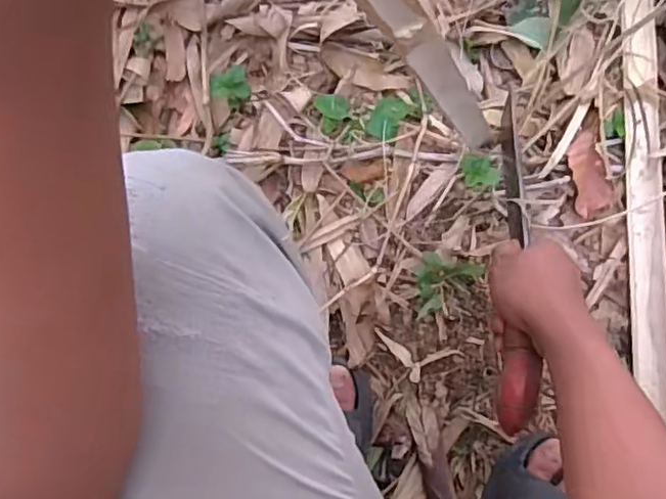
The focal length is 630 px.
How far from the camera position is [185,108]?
0.73m

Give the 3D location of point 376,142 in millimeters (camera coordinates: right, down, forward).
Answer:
(47, -115, 679)

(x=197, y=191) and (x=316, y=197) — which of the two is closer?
(x=197, y=191)

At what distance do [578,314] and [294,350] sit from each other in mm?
213

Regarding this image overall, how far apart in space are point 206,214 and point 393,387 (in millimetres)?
417

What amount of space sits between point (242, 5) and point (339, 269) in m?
0.31

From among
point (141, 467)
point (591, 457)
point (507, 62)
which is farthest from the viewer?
point (507, 62)

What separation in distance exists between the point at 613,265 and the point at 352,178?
287 millimetres

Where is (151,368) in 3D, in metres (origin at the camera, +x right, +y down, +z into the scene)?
(-0.077, 0.051, 0.275)

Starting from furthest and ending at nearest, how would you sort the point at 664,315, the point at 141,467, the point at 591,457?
the point at 664,315 > the point at 591,457 > the point at 141,467

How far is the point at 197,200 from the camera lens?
28.4cm

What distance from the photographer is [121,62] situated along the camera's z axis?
0.75 m

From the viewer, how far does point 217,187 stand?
291 millimetres

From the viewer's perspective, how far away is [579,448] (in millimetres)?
362

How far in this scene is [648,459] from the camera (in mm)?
335

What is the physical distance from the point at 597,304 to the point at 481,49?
0.31 metres

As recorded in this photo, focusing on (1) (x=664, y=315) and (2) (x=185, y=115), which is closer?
(1) (x=664, y=315)

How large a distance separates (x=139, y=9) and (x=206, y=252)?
57.7 cm

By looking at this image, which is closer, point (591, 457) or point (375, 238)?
point (591, 457)

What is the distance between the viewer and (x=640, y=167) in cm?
64.0

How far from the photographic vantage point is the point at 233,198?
0.29m

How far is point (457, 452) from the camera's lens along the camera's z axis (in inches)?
24.97

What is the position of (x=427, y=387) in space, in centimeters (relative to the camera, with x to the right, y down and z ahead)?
(9.7, 14.1, 64.8)
